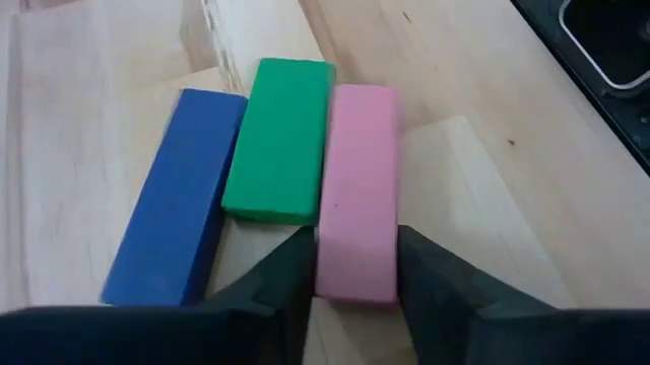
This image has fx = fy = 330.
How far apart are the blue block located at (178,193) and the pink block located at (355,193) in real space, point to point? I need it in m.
About 0.05 m
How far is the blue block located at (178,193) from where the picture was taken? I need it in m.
About 0.10 m
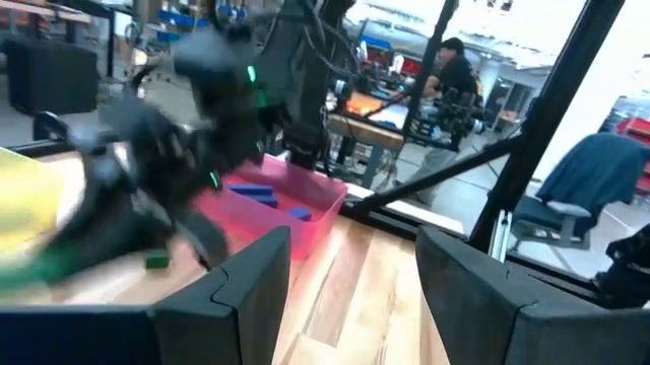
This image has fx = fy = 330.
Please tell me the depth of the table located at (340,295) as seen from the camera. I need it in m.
About 0.42 m
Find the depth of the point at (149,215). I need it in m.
About 0.24 m
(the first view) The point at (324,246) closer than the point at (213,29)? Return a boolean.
True
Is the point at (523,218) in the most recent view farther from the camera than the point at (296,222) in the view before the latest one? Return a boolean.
True
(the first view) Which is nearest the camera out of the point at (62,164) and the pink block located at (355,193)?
The pink block located at (355,193)
